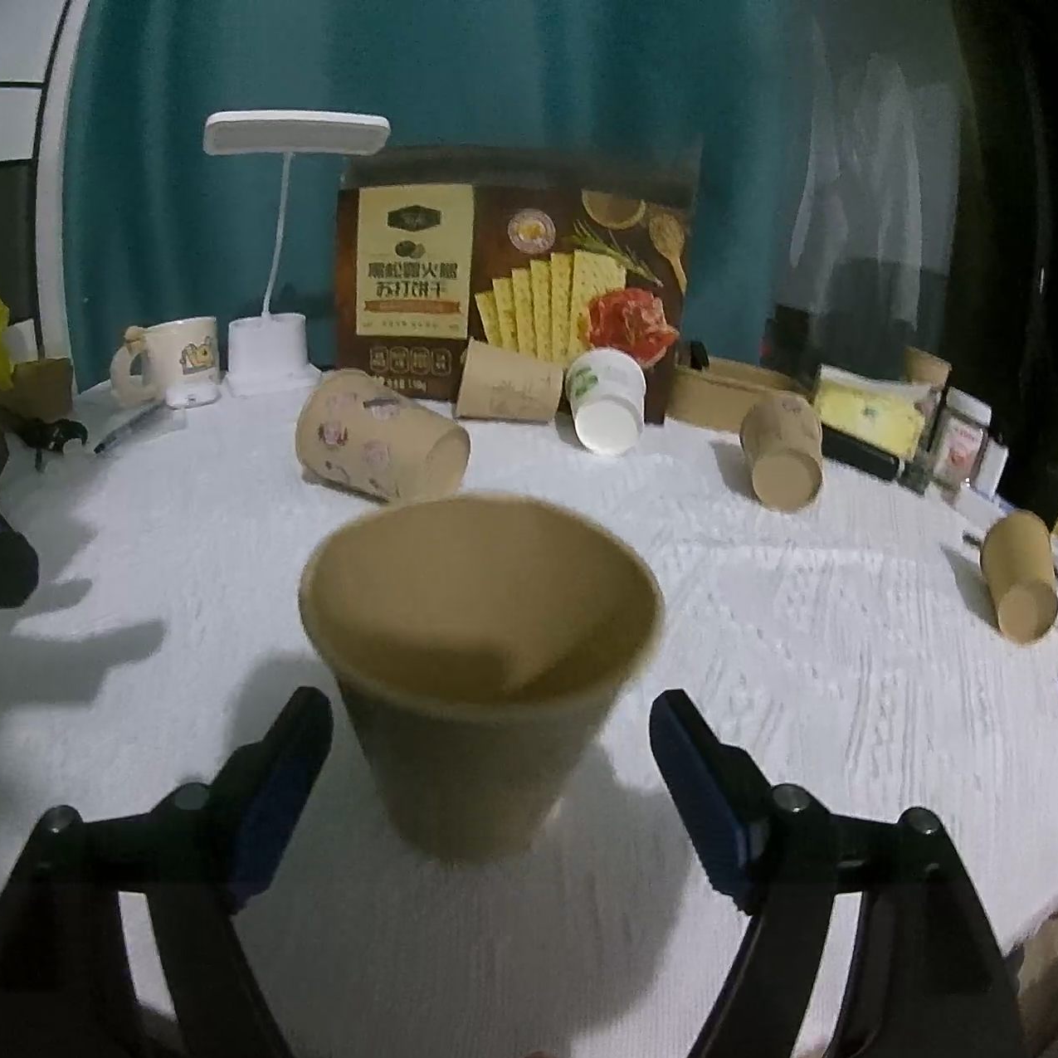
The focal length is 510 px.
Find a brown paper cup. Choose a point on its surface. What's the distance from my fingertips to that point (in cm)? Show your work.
Where the fingertips would meet: at (491, 696), depth: about 12.9 cm
Brown paper cup: at (362, 436), depth: about 26.6 cm
Ahead = object depth - fingertip depth = 26.6 - 12.9 = 13.7 cm
Right of the fingertips: about -6.9 cm
Down from the fingertips: about -10.2 cm
Total distance = sqrt(ahead^2 + right^2 + down^2) = sqrt(13.7^2 + (-6.9)^2 + (-10.2)^2) = 18.4 cm
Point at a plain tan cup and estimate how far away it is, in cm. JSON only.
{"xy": [781, 428], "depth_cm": 31.7}
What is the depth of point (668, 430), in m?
0.46
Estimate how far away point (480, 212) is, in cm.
37.7
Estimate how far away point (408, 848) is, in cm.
13.0
